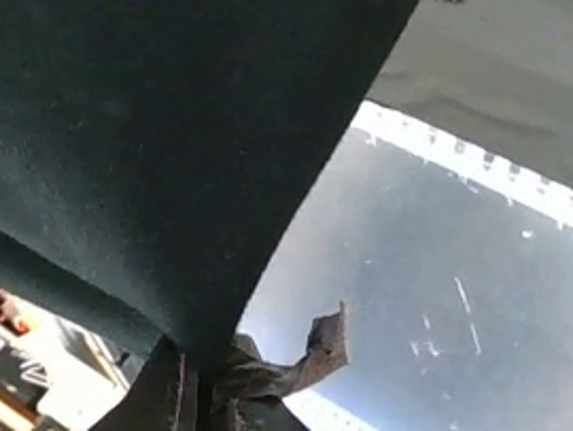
Along the optical axis, pixel [470, 385] is offset behind pixel [359, 217] by 6.9 centimeters.
Measured from the camera, pixel [325, 194] is 38.4 centimeters away.
Between pixel [319, 425] and pixel [465, 402], the object deeper in the scene is pixel [465, 402].
The estimated depth of pixel [317, 232] from the camera is 41.7 centimeters.
Measured from the camera, pixel [276, 268] is 48.2 centimeters away.
